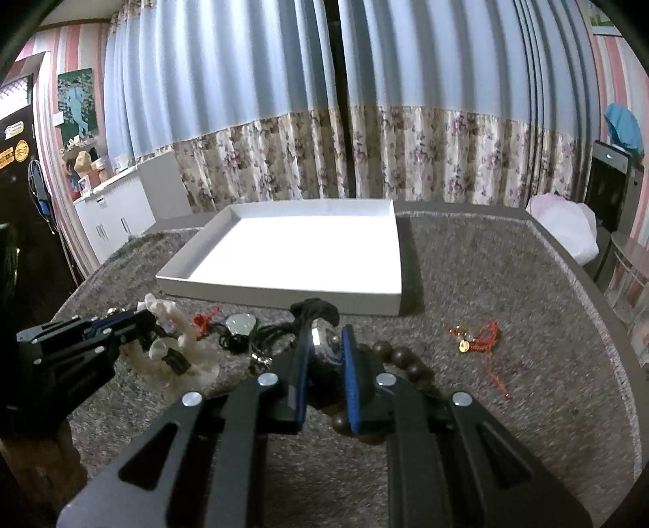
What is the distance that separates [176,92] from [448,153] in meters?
1.857

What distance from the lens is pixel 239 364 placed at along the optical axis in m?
0.224

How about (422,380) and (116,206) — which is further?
(116,206)

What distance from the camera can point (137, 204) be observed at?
1.044m

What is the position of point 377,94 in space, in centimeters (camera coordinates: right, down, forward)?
(29.6, -99.2, 116.4)

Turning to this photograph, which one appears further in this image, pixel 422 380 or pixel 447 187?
pixel 447 187

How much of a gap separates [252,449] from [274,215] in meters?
0.465

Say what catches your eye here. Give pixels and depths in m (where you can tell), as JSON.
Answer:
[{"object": "black scrunchie", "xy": [319, 311], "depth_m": 0.129}, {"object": "red charm bracelet", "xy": [475, 337]}]

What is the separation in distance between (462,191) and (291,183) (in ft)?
3.700

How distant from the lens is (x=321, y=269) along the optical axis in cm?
33.3

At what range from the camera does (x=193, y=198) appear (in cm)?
152.0

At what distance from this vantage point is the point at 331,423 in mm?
170

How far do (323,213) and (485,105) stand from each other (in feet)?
4.712

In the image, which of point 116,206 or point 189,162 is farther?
point 189,162

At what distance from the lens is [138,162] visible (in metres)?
1.381

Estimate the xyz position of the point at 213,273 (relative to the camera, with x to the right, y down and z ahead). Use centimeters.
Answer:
(-17.1, 0.9, 35.4)

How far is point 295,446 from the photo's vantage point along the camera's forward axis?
0.155m

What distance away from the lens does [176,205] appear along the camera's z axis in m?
1.258
